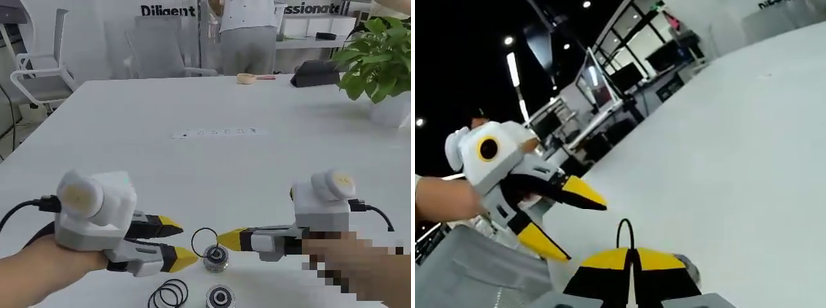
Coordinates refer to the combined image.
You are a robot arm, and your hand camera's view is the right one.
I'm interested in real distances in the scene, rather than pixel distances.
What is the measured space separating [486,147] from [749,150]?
29.9cm

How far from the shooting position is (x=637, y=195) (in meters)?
0.298

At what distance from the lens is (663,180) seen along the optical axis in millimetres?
284

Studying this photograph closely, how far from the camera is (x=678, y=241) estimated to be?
0.561 feet

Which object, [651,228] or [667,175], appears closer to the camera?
[651,228]

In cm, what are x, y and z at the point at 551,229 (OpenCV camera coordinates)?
(-16.4, 17.7, 41.2)

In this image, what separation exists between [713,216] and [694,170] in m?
0.091

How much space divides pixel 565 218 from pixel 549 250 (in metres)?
0.283

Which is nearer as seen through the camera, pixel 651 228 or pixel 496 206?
pixel 496 206

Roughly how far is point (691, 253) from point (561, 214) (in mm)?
380

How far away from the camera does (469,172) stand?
0.519 feet

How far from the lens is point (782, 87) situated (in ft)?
0.763

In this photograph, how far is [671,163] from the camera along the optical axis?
12.19 inches

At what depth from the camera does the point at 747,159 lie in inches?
7.48

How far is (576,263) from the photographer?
0.244 metres

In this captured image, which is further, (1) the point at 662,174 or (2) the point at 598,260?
(1) the point at 662,174

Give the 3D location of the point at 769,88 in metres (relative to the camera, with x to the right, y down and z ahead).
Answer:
(0.270, -0.119, 0.263)
